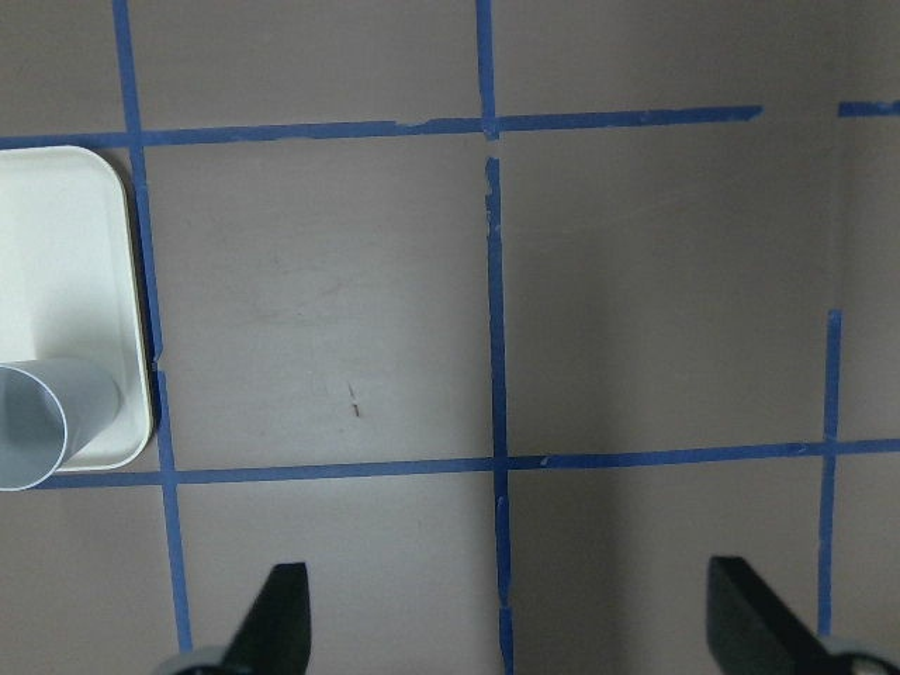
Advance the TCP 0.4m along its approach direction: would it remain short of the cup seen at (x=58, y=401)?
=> no
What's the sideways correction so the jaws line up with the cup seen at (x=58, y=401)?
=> left by 24.5cm
